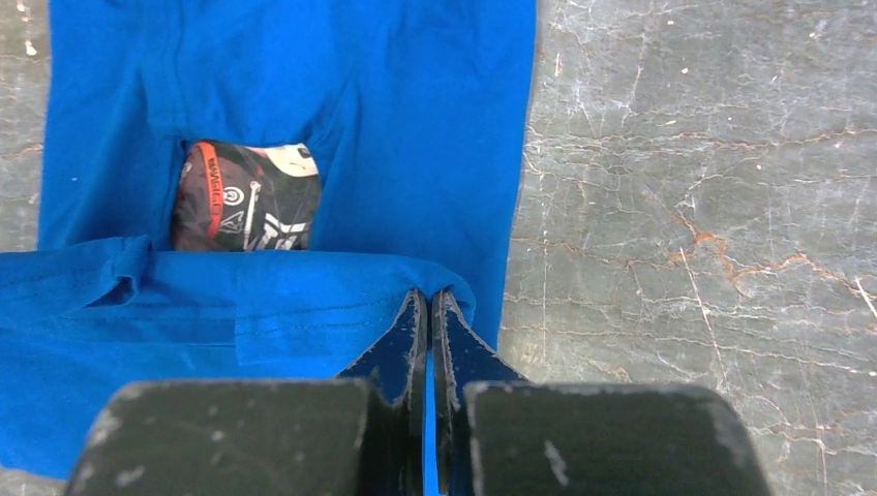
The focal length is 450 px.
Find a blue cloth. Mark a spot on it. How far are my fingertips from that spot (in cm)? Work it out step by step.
Where the fingertips would meet: pixel (431, 300), depth ≈ 15.0 cm
Blue cloth: pixel (385, 82), depth ≈ 23.2 cm
Forward = object depth - fingertip depth = 23.2 - 15.0 = 8.2 cm
Right of the fingertips ≈ -2.5 cm
Down from the fingertips ≈ -10.4 cm
Total distance = √(forward² + right² + down²) = √(8.2² + (-2.5)² + (-10.4)²) = 13.5 cm
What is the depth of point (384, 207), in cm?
23.7
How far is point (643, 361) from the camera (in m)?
0.238
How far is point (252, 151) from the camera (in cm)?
24.7
